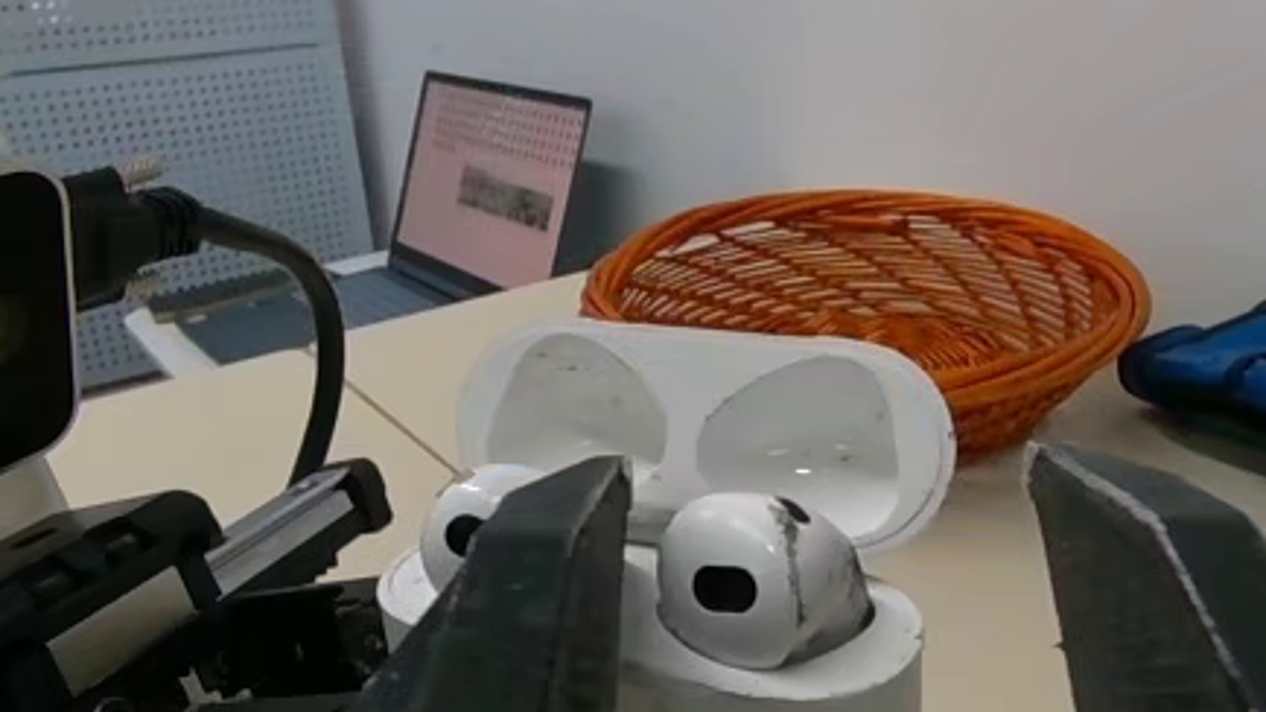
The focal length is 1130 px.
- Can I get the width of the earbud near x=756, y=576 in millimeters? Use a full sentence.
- Measured across, the earbud near x=756, y=576 comes to 21 mm.
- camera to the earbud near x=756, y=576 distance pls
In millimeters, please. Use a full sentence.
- Along the camera's viewing axis, the earbud near x=756, y=576 is 106 mm out.
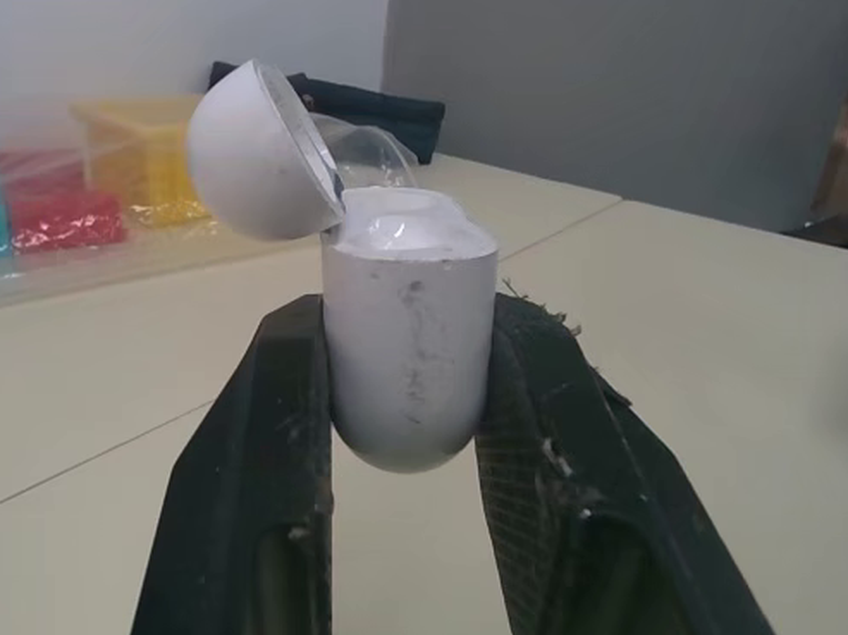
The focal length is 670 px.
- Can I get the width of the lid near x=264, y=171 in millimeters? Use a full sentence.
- Measured across, the lid near x=264, y=171 comes to 16 mm.
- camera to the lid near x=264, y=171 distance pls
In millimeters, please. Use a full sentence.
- Along the camera's viewing axis, the lid near x=264, y=171 is 73 mm out.
